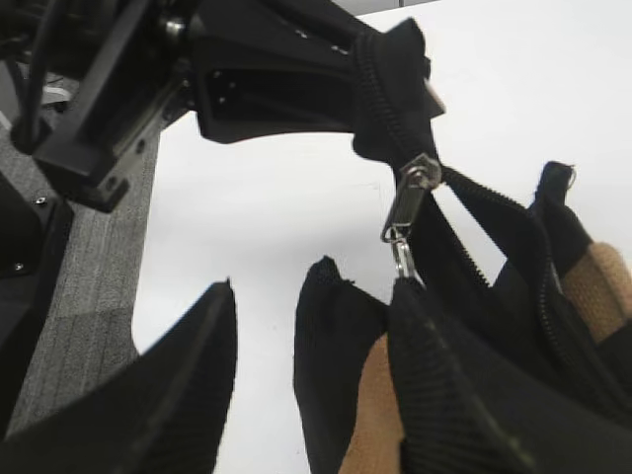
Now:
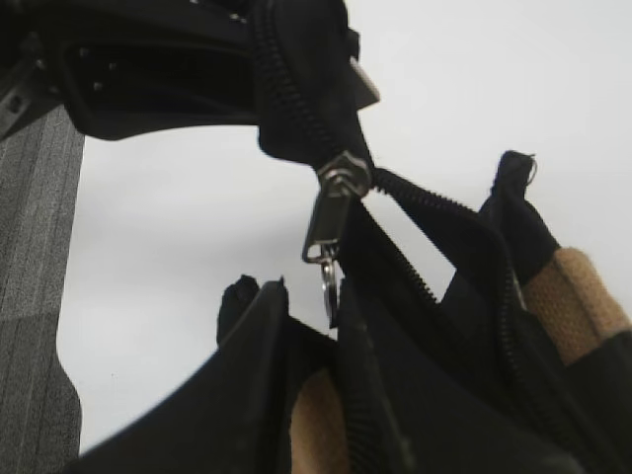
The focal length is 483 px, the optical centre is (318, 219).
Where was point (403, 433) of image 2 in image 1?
on the gripper
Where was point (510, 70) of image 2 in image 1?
[557, 91]
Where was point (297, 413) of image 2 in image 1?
[370, 365]
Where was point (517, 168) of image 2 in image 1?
[558, 176]
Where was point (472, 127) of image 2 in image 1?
[519, 144]
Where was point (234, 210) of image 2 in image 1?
[292, 215]
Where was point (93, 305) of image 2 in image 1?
[165, 295]
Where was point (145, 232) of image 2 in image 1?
[212, 232]
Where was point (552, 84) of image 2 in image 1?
[598, 105]
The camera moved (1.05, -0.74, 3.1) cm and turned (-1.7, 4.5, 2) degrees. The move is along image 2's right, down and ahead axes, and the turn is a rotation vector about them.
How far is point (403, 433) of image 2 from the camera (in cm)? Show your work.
Match in image 1: it moves with the camera, so can't triangulate
Depth by eye ≈ 6.2 cm
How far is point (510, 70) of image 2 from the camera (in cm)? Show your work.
Match in image 1: (557, 91)
Lens distortion: small
With the camera's turn undone = (557, 91) rotated by (1.7, -4.5, -2) degrees = (509, 73)
Disparity in y = 73 − 70 = 3 px, too small to triangulate
Depth by eye ≈ 40.7 cm
